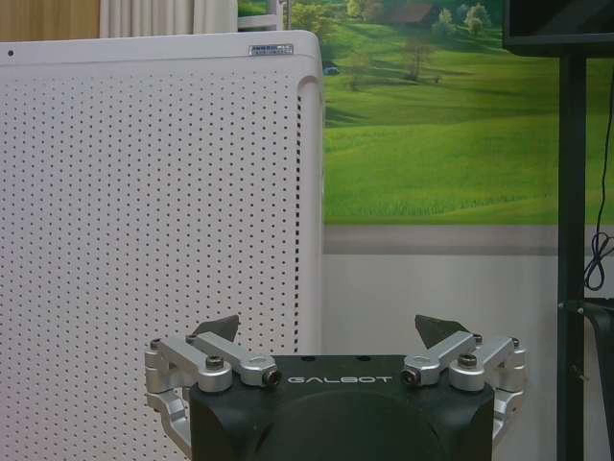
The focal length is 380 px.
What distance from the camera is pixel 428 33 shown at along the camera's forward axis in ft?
3.522

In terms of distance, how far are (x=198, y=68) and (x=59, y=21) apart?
541mm

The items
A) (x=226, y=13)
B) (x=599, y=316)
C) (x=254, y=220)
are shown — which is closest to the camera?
(x=254, y=220)

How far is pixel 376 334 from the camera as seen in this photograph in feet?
3.589

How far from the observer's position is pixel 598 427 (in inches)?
40.27

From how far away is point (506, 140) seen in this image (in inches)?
41.31

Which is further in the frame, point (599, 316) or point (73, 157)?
point (599, 316)

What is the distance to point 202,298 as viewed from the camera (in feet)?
1.956

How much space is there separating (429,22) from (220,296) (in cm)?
98.3

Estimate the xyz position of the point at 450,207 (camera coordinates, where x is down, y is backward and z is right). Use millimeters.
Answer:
(-82, -1067, 405)

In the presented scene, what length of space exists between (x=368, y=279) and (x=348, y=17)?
770 millimetres

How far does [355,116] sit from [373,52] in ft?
0.636

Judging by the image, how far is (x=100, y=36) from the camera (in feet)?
3.327

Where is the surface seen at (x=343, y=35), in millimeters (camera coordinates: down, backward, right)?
(-592, -1102, 107)

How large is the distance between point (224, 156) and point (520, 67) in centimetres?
92.0

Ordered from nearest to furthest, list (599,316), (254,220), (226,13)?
(254,220) → (599,316) → (226,13)

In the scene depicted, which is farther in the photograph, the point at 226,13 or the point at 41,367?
the point at 226,13

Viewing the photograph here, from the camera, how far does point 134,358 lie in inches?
23.88

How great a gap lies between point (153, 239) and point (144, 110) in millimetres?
210

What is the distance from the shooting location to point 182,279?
60.0 centimetres

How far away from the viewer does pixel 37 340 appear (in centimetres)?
62.5

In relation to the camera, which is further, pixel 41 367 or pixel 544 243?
pixel 544 243

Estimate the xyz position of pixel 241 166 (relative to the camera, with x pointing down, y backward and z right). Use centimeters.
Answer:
(-11.0, -59.4, -10.4)
